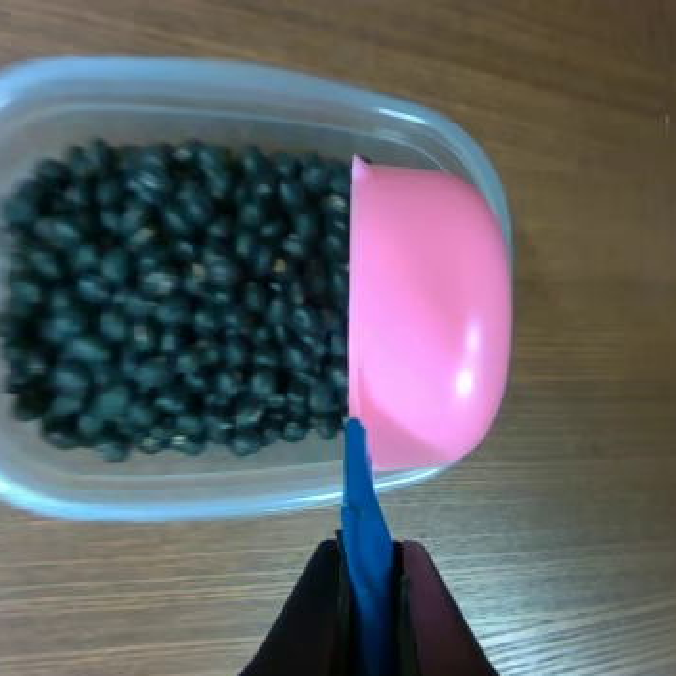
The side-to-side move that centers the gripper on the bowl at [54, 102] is 3 inches left.
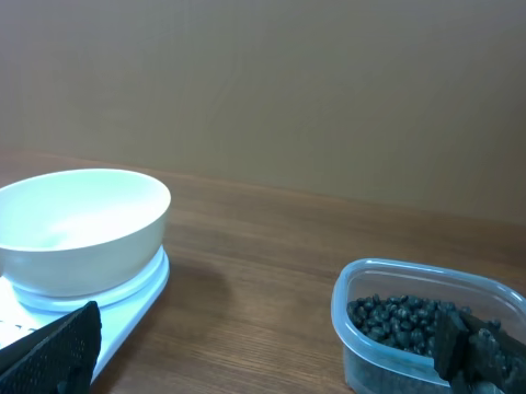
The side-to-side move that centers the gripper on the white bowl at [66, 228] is 9 inches left.
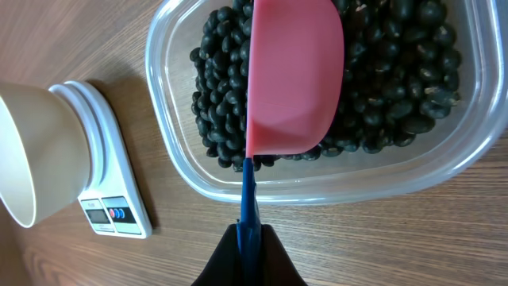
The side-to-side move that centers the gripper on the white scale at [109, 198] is 7 inches left.
